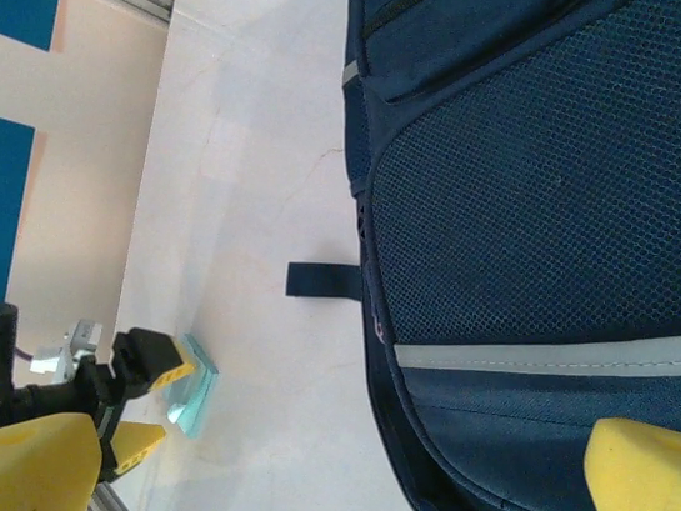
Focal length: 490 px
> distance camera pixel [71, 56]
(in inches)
About 27.2 inches
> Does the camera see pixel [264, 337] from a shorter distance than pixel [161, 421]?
Yes
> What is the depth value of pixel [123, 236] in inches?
About 29.4 inches
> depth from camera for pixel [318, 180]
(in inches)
About 15.6 inches
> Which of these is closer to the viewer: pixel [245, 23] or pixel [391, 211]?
Pixel [391, 211]
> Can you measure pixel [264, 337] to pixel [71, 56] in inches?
About 21.5 inches
